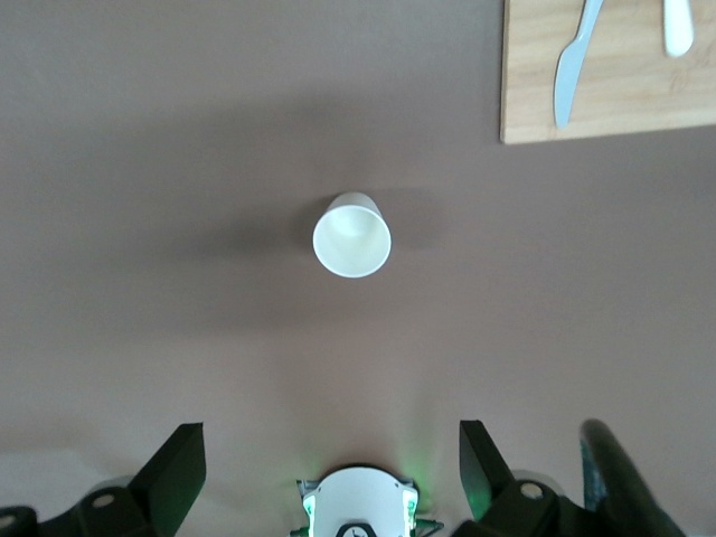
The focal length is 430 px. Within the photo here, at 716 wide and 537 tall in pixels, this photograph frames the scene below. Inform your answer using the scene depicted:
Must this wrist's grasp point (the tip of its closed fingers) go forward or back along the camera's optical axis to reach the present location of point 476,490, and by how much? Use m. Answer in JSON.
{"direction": "back", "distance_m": 0.035}

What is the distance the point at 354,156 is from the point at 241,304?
0.773 ft

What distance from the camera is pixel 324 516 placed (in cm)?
64.4

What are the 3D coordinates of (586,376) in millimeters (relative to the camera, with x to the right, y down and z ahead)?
(315, 148, 599)

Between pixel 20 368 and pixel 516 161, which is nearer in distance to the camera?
pixel 516 161

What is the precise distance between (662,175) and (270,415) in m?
0.586

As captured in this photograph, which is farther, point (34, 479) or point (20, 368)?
point (34, 479)

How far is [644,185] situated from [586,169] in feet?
0.234

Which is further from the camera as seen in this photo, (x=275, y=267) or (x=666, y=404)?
(x=666, y=404)

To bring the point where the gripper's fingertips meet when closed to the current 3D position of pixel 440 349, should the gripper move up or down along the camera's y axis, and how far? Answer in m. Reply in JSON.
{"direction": "down", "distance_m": 0.046}

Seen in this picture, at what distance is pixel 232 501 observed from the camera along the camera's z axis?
720 mm

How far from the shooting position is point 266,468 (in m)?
0.684

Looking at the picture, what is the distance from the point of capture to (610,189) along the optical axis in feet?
1.576

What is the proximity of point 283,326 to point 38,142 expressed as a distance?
0.339 m

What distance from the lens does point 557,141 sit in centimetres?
45.8

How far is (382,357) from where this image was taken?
58.5 centimetres

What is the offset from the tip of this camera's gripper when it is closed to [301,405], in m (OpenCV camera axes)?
(-0.074, 0.135, 0.460)

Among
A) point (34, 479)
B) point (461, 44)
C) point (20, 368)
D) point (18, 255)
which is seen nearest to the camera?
point (461, 44)

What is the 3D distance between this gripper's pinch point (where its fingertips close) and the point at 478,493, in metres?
0.059

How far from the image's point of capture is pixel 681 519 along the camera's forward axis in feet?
2.423

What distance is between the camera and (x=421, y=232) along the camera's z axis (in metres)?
0.505

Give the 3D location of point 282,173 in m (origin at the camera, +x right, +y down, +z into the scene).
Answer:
(-0.086, -0.106, 0.475)

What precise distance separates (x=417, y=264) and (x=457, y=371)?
0.176 metres

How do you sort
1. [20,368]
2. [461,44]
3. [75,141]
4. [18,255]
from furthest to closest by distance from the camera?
[20,368]
[18,255]
[75,141]
[461,44]

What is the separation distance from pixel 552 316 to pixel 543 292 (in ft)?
0.128

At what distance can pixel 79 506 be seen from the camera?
0.338 ft

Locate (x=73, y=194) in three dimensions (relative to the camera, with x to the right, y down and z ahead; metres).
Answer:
(-0.325, -0.086, 0.485)
